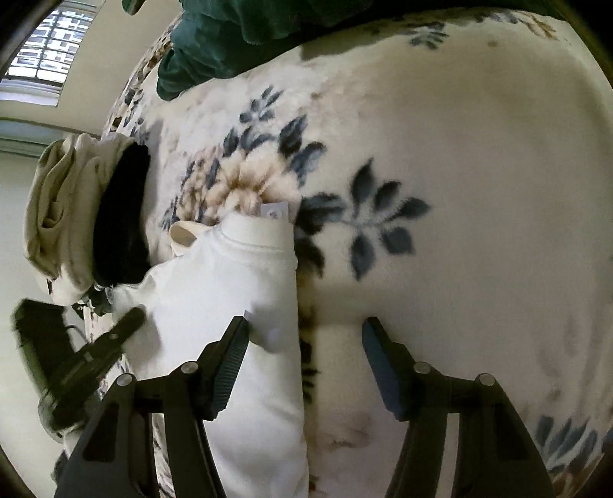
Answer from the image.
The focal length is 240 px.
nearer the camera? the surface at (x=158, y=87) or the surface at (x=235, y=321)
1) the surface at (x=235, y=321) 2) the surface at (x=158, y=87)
1)

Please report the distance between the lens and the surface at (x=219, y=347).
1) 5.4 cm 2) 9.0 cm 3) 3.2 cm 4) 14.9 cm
2)

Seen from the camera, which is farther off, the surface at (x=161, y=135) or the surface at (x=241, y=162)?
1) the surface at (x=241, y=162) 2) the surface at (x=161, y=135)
2)

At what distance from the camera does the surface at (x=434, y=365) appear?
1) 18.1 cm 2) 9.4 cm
2)

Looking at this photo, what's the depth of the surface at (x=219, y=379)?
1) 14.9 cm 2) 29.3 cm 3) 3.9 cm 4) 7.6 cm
4)

